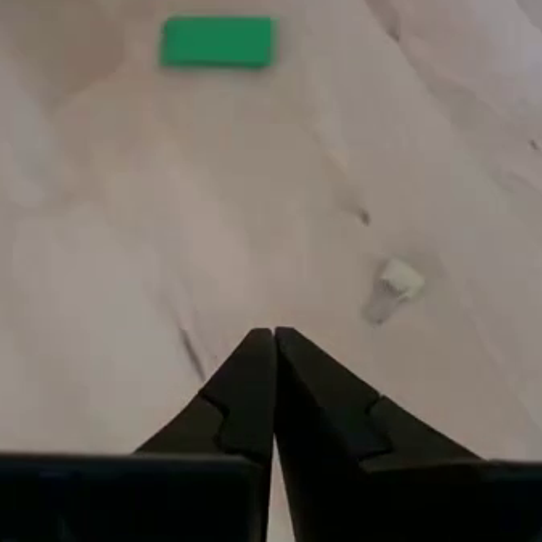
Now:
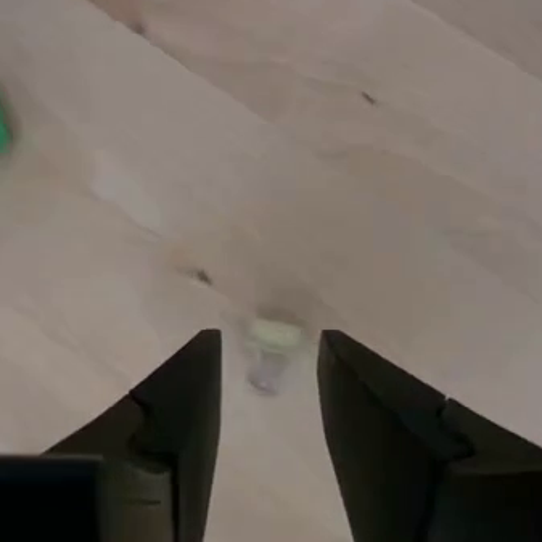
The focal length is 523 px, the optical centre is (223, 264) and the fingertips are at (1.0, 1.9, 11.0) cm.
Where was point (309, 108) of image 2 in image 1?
[490, 134]
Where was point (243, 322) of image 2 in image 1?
[382, 262]
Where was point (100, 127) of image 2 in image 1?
[335, 84]
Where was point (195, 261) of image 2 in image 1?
[362, 203]
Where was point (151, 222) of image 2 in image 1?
[342, 163]
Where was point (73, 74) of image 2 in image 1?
[332, 42]
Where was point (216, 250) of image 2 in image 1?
[382, 200]
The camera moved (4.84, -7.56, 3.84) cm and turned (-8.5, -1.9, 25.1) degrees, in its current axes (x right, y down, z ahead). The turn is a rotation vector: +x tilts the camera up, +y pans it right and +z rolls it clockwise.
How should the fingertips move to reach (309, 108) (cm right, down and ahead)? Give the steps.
In image 1: (490, 134)
Lens distortion: small
Corrected for the turn = (490, 134) rotated by (8.5, 1.9, -25.1) degrees = (425, -69)
Parallax in y = -69 − 108 = -177 px
Pixels from centre = -69 − 264 = -333 px
Depth = (focal length × move down − pixels from centre × move ahead) / parallax = (523 × (-7.56) − (-333) × 3.84) / (-177) = (-3953.88 − (-1278.72)) / (-177) = -2675.16 / (-177) = 15.1 cm
Right of the camera = (x − centre x) × depth / focal length = (309 − 223) × 15.1 / 523 = 2.5 cm
Down from the camera = (y − centre y) × depth / focal length = (108 − 264) × 15.1 / 523 = -4.5 cm
From the fingertips = (right, down, depth) − fingertips = (2.5, -4.5, 15.1) − (1.0, 1.9, 11.0) = (1.5, -6.4, 4.1) cm
Between the fingers? no
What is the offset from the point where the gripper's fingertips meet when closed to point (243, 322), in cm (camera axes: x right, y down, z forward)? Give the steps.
In image 1: (382, 262)
Lens distortion: small
Corrected for the turn = (382, 262) rotated by (8.5, 1.9, -25.1) degrees = (371, 112)
Parallax in y = 112 − 322 = -210 px
Pixels from centre = 112 − 264 = -152 px
Depth = (focal length × move down − pixels from centre × move ahead) / parallax = (523 × (-7.56) − (-152) × 3.84) / (-210) = (-3953.88 − (-583.68)) / (-210) = -3370.2 / (-210) = 16.0 cm
Right of the camera = (x − centre x) × depth / focal length = (243 − 223) × 16.0 / 523 = 0.6 cm
Down from the camera = (y − centre y) × depth / focal length = (322 − 264) × 16.0 / 523 = 1.8 cm
From the fingertips = (right, down, depth) − fingertips = (0.6, 1.8, 16.0) − (1.0, 1.9, 11.0) = (-0.4, -0.1, 5.0) cm
Between the fingers? no
